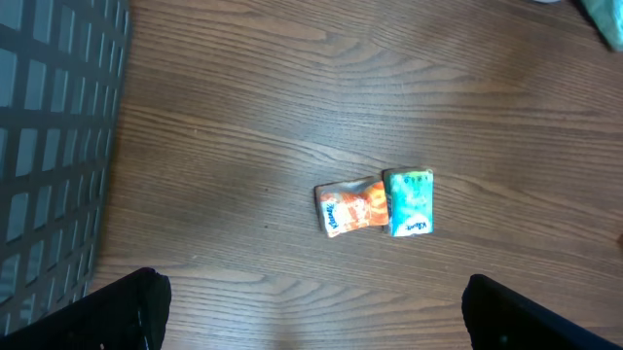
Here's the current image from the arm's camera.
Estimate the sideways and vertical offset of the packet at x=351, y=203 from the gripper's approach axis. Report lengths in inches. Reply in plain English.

It's 1.6 inches to the right and 4.1 inches down in the gripper's frame.

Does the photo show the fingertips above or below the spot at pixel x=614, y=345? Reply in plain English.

In the photo, the fingertips are above the spot at pixel x=614, y=345.

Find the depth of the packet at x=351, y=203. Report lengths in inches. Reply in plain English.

About 13.4 inches.

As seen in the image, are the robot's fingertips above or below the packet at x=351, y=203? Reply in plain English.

In the image, the robot's fingertips are below the packet at x=351, y=203.

